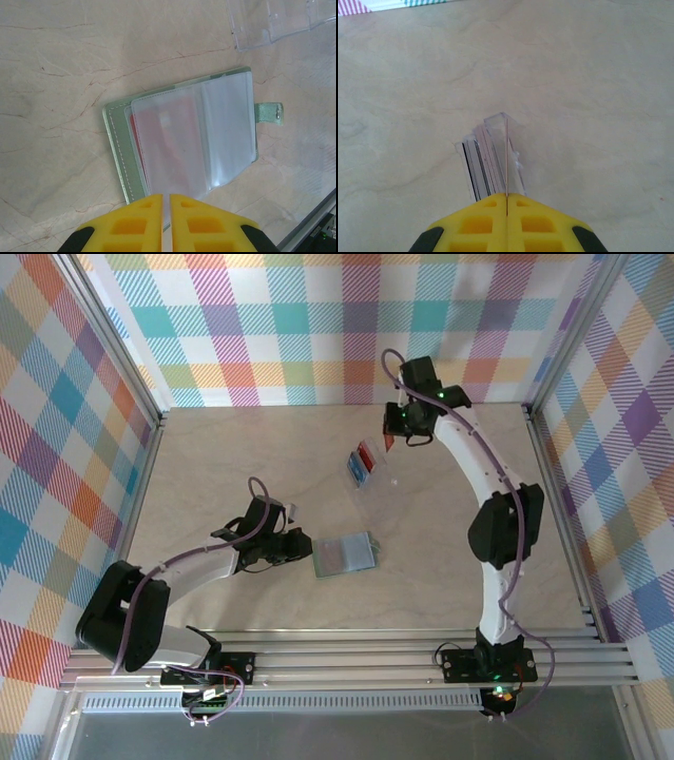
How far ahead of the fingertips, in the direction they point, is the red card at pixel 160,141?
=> approx. 5.6 cm
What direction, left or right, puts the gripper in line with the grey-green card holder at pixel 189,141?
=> right
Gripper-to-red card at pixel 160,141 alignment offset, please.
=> 0.4 cm left and 0.0 cm up
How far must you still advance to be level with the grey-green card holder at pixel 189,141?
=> approx. 7.0 cm
